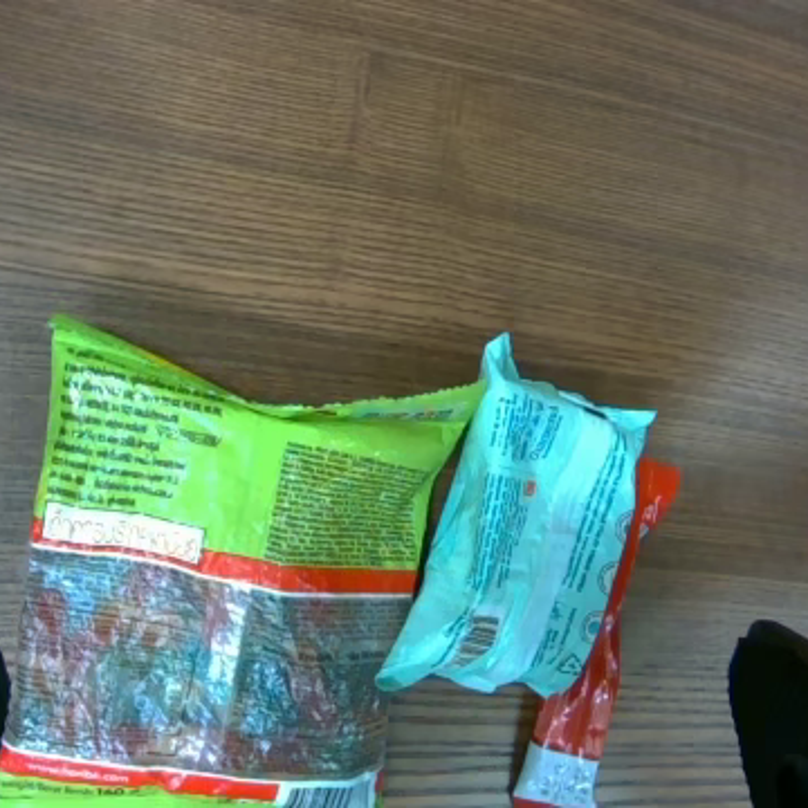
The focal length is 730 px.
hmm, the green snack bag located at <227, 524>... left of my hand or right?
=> left
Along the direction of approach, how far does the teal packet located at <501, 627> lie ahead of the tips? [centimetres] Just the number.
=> 11.9
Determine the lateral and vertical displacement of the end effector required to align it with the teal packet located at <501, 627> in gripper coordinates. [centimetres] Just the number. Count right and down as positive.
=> +4.4, +10.5
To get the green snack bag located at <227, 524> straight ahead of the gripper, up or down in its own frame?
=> down
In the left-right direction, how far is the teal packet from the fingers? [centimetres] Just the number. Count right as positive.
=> +4.4
